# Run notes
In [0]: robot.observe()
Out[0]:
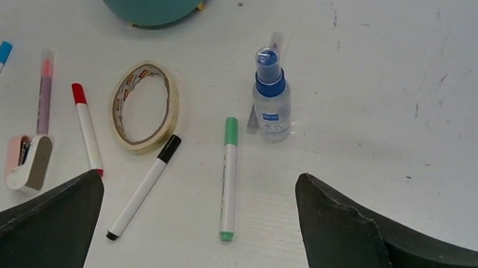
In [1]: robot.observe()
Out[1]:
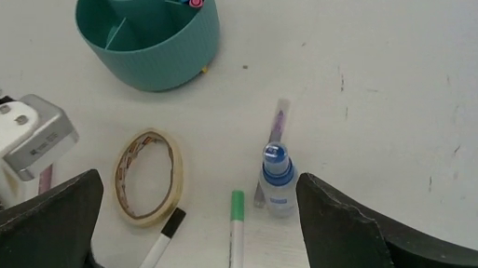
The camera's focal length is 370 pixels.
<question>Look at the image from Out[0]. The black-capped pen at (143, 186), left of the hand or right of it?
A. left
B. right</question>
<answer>A</answer>
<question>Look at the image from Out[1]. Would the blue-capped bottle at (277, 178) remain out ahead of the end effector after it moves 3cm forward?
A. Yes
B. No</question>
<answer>A</answer>
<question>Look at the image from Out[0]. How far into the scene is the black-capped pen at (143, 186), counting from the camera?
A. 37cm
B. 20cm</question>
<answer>A</answer>
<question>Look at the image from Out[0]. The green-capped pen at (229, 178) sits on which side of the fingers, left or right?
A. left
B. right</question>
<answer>B</answer>
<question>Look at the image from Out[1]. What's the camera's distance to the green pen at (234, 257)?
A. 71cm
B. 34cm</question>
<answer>B</answer>
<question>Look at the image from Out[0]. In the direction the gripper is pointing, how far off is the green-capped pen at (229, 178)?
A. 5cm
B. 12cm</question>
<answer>B</answer>
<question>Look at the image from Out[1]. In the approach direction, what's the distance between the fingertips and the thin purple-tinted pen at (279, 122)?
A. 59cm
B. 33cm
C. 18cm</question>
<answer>C</answer>
